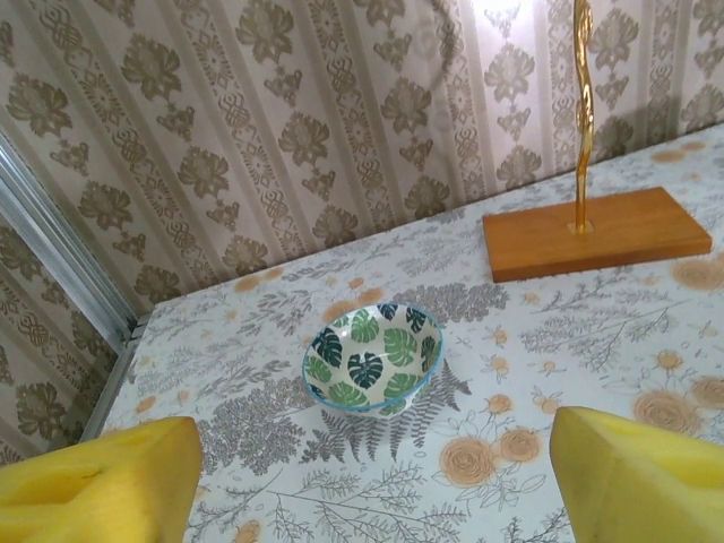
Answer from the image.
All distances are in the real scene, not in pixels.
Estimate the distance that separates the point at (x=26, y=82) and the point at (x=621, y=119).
0.771 metres
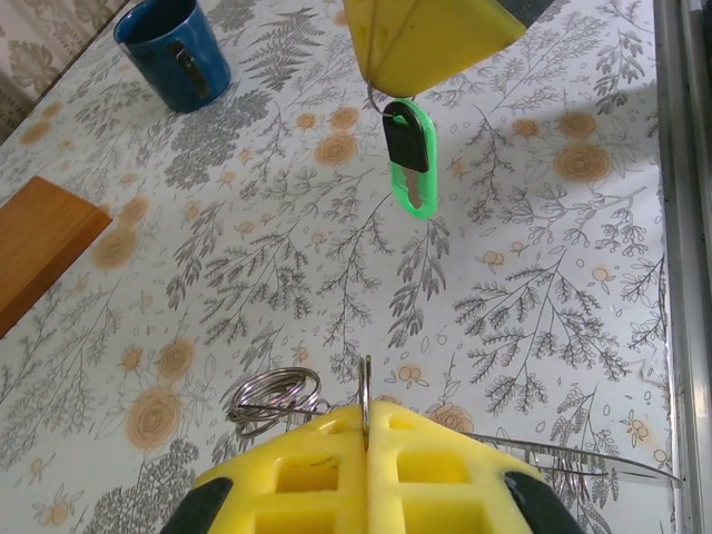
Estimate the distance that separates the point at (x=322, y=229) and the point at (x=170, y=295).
0.133 metres
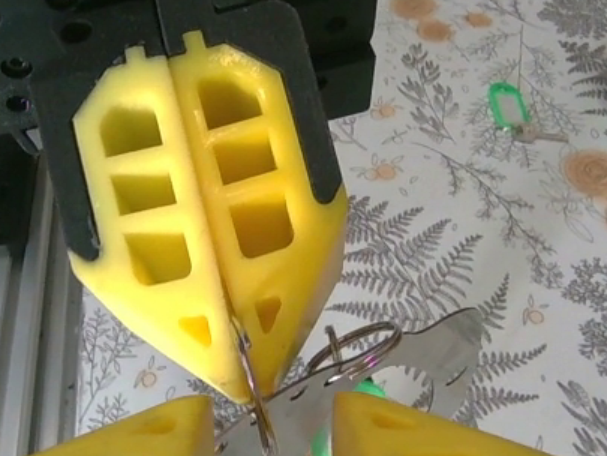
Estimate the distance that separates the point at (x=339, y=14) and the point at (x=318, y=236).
0.065 metres
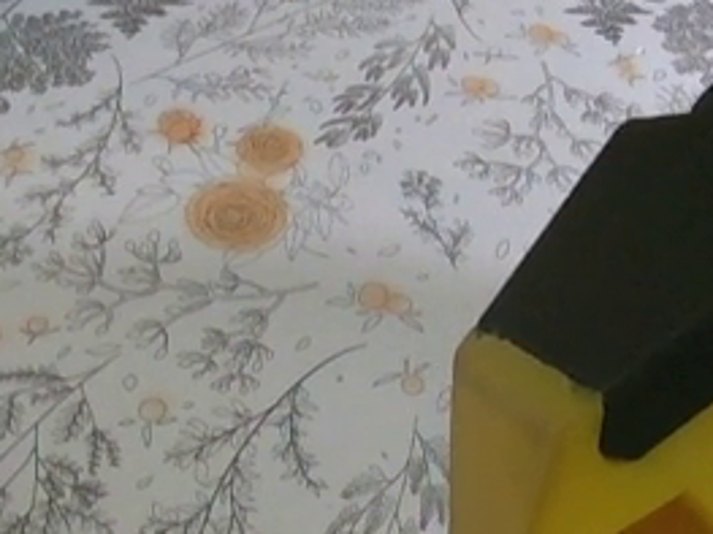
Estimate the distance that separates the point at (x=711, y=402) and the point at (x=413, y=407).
0.288 metres
